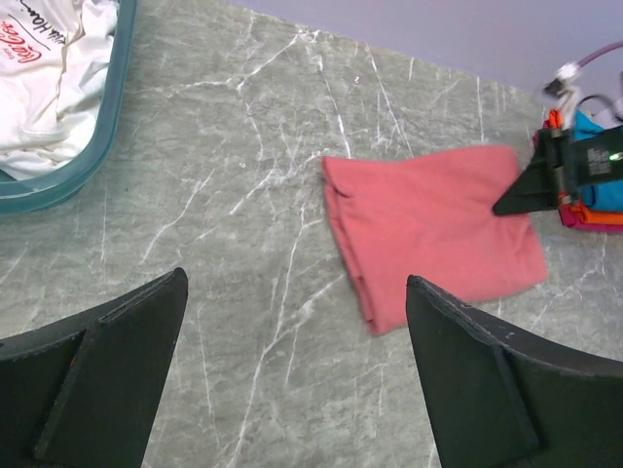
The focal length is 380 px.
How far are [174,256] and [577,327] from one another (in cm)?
55.9

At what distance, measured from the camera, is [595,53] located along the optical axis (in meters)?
0.69

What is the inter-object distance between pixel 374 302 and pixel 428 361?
0.31 meters

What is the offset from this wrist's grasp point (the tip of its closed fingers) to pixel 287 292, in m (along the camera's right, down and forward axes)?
(-0.018, 0.041, 0.254)

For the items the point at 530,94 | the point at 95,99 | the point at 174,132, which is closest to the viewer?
the point at 95,99

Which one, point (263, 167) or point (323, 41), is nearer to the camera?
point (263, 167)

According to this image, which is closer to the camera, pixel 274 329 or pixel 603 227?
pixel 274 329

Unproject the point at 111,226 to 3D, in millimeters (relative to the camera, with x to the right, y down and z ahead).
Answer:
(-190, -9, 362)

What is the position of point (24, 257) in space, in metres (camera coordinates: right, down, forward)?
(-0.246, 0.018, 0.325)

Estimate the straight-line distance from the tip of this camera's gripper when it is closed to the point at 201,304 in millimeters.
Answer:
242

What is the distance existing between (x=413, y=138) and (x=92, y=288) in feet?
1.52

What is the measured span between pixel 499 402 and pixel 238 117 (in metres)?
0.45

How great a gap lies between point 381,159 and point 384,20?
242mm

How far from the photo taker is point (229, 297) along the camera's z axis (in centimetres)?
37.8

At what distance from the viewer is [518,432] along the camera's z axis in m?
0.07

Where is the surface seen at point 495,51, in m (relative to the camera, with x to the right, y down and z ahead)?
(0.331, -0.329, 0.671)

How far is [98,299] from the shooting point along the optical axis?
0.33m

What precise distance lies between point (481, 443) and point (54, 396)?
0.294ft

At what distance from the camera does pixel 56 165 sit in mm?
337

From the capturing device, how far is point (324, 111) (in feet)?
1.73

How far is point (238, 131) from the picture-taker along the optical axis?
0.46 metres

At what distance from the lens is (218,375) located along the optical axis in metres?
0.35

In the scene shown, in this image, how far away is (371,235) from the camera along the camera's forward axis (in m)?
0.46

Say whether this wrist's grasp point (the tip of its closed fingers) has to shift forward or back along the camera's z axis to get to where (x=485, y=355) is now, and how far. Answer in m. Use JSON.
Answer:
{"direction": "back", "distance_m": 0.068}

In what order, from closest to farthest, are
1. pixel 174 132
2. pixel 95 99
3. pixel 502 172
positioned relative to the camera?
pixel 95 99 < pixel 174 132 < pixel 502 172

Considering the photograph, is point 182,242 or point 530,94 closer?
point 182,242

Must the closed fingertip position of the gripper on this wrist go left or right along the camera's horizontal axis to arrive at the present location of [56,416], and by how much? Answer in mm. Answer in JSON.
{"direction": "left", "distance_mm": 44}
